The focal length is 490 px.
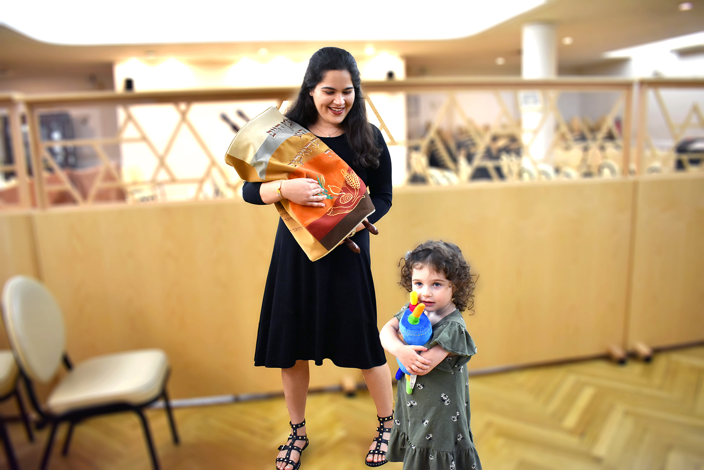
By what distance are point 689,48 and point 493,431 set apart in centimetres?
862

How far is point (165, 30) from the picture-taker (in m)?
7.01

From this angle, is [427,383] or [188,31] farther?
[188,31]

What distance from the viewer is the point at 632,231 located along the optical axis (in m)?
3.47

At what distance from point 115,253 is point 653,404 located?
3459mm

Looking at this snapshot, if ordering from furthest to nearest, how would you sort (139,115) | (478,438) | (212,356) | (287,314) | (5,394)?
(212,356), (5,394), (139,115), (478,438), (287,314)

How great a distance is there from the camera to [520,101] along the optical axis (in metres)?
2.33

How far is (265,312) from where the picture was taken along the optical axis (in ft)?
1.49

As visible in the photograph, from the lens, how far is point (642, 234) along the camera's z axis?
3.49 metres

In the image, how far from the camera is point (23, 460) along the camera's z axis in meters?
2.91

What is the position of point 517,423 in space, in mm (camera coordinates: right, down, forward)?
(905, 1031, 2697)

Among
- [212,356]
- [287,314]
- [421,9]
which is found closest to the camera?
[287,314]

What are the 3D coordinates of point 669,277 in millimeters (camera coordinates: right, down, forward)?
(2352, 317, 3662)

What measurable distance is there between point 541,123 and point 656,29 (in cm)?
431

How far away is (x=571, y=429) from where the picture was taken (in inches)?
111

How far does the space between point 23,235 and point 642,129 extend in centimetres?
376

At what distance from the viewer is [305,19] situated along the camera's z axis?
6.48 meters

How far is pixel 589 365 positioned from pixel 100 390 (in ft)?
10.6

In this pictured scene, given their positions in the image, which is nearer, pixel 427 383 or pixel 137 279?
pixel 427 383

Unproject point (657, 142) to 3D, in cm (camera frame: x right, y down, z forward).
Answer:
(242, -73, 391)

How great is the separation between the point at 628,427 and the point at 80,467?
3.16m

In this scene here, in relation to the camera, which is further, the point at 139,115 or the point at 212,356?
the point at 212,356

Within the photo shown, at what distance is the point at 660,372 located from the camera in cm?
360
